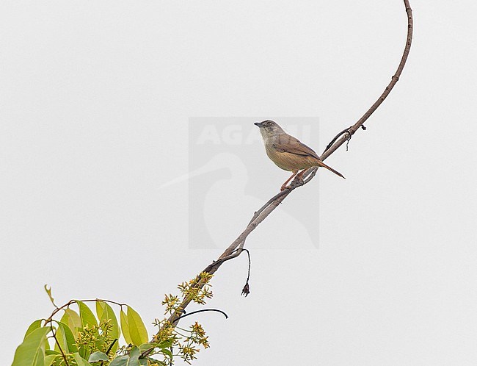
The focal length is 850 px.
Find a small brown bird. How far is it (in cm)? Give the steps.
Location: (288, 151)
Endpoints: (254, 123), (343, 177)
Span in pixels = sqrt((343 - 254)^2 + (177 - 123)^2) = 104 px
True span ≈ 13.1 cm
Depth = focal length * true span / span in pixels = 850 * 13.1 / 104 = 107.1 cm
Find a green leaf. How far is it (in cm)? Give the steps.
Location: (112, 319)
Endpoints: (100, 301), (117, 347)
Span in pixels = sqrt((117 - 100)^2 + (347 - 301)^2) = 49 px
True span ≈ 4.8 cm
Depth = focal length * true span / span in pixels = 850 * 4.8 / 49 = 83.3 cm
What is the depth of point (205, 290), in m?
0.77
